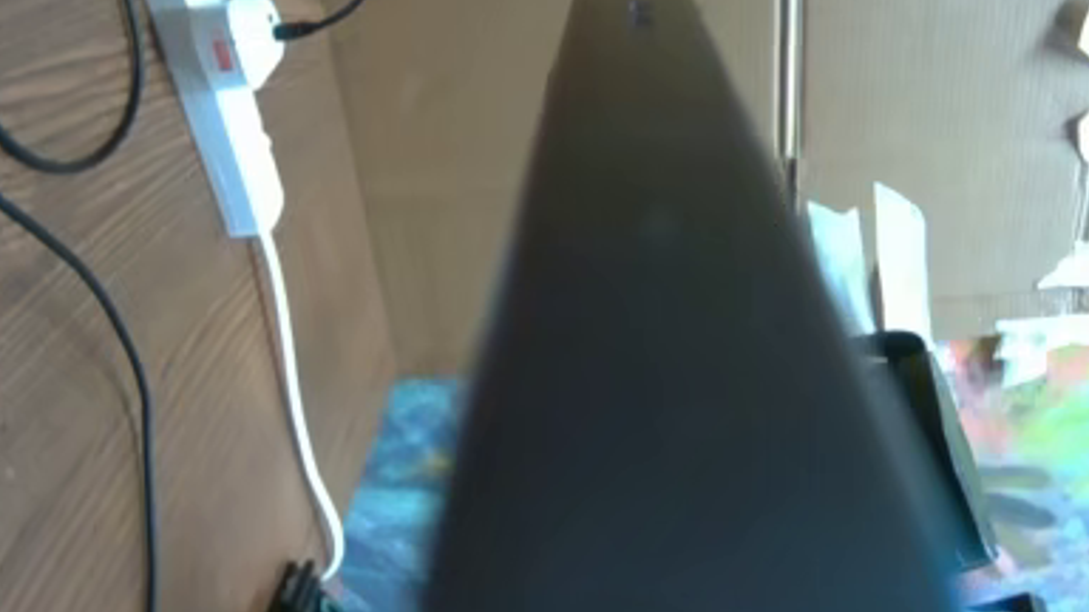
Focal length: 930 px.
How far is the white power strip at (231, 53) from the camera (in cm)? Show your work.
Actual span ≈ 6.3 cm
Endpoints: (170, 74), (272, 40)
Span in the image = sqrt((272 - 170)^2 + (74 - 40)^2) = 108 px
Depth = focal length * actual span / span in the image = 930 * 6.3 / 108 = 54.2 cm
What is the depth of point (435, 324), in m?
1.04
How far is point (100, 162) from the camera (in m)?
0.46
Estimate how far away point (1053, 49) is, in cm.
88.5
